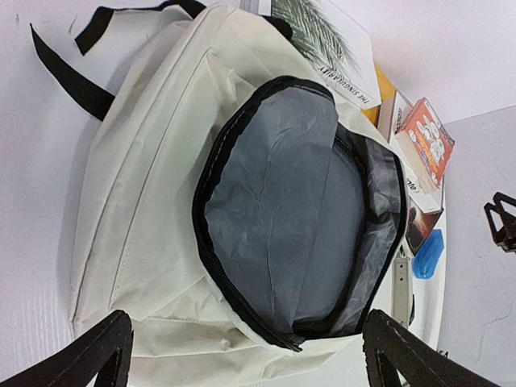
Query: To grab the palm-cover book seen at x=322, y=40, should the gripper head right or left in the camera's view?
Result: Right.
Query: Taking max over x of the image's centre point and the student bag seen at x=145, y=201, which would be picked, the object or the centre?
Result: The centre.
